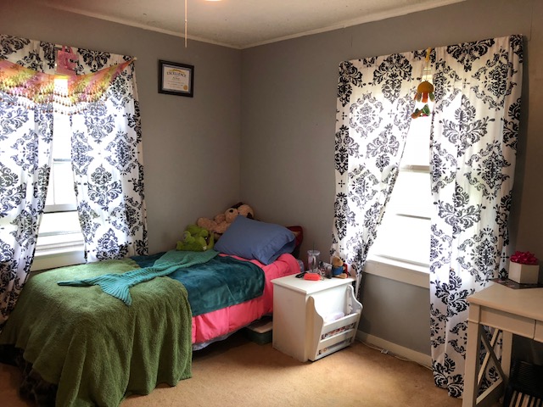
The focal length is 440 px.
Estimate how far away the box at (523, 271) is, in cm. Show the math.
Edge pixels: (508, 271), (538, 274)
Real size ≈ 17.3 cm
Size in the image = √((538 − 508)² + (274 − 271)²) = 30 px
Depth = focal length × real size / size in the image = 440 × 17.3 / 30 = 253.7 cm
